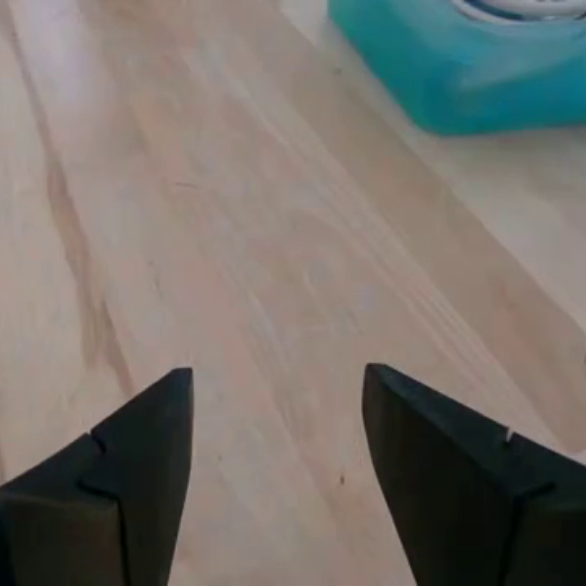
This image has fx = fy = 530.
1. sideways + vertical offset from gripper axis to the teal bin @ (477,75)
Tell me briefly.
Move 0.126 m right and 0.068 m up.
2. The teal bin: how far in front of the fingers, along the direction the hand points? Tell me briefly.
Around 0.214 m forward.
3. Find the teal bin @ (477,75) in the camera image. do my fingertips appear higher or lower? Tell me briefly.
The fingertips are lower in the camera image.
